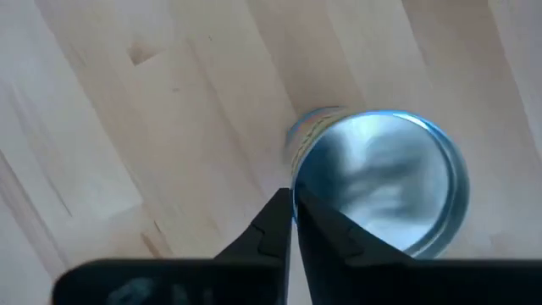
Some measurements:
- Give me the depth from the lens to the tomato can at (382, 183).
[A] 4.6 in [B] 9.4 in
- [A]
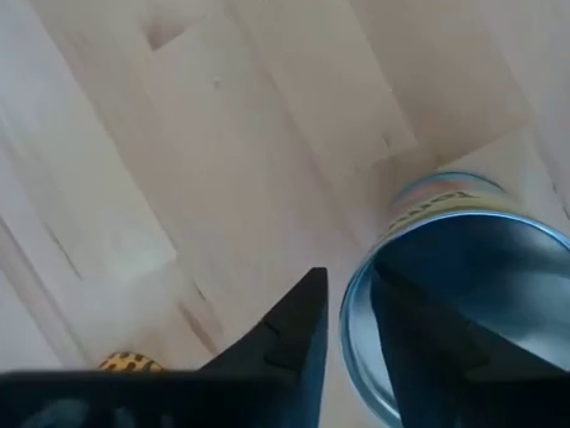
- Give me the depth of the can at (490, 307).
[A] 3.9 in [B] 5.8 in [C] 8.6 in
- [A]
